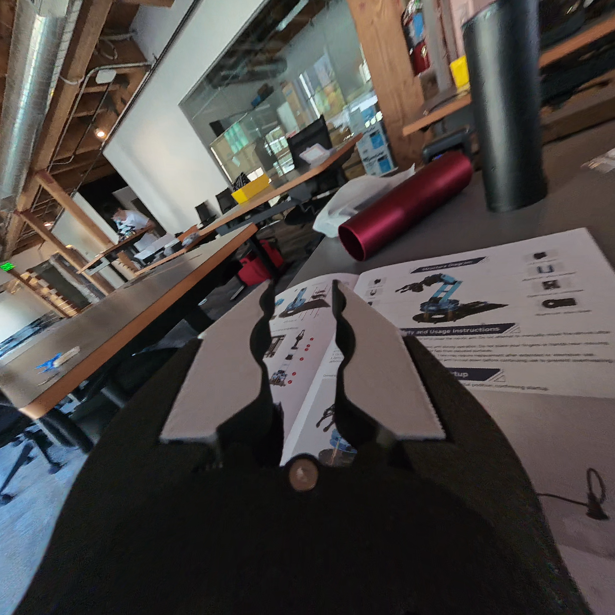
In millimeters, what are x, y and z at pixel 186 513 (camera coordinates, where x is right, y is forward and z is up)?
(-21, 46, -37)

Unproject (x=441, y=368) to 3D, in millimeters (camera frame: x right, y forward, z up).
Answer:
(42, 81, -19)

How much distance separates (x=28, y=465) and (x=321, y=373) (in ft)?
10.278

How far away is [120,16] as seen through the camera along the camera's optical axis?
141.95 inches

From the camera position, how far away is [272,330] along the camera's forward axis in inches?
12.94

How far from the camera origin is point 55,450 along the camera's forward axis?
2.006 meters

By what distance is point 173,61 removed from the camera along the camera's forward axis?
3.919m

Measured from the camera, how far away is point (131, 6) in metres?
3.572

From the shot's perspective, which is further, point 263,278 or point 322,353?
point 263,278

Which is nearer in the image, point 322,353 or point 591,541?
point 591,541

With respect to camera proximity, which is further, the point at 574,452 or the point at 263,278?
the point at 263,278

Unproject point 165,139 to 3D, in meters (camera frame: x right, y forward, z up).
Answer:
(-2.700, 4.904, 3.187)

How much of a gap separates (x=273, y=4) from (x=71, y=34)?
7.370 feet

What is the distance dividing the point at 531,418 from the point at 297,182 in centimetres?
150.0

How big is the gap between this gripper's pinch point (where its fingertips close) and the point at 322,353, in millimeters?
117

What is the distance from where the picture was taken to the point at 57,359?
1.948ft

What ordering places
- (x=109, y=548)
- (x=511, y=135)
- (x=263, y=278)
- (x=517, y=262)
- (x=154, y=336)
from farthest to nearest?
(x=263, y=278) → (x=154, y=336) → (x=511, y=135) → (x=517, y=262) → (x=109, y=548)

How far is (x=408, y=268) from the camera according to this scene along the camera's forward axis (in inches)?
11.63

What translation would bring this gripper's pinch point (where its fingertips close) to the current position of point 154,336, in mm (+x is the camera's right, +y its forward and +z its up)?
(-380, 488, -86)

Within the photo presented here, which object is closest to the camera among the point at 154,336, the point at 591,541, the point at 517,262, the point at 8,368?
the point at 591,541

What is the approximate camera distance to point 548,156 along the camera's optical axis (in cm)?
34.7

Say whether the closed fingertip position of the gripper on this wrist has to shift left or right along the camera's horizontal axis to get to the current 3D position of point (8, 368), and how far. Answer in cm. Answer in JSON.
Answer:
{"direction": "left", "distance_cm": 114.5}

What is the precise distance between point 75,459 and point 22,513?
12.87 inches

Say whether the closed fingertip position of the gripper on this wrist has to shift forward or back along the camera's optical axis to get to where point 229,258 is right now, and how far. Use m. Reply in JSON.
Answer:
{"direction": "forward", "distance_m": 0.694}

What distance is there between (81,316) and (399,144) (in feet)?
8.392

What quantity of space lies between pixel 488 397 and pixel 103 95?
633.3 cm

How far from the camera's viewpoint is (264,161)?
4.558 m
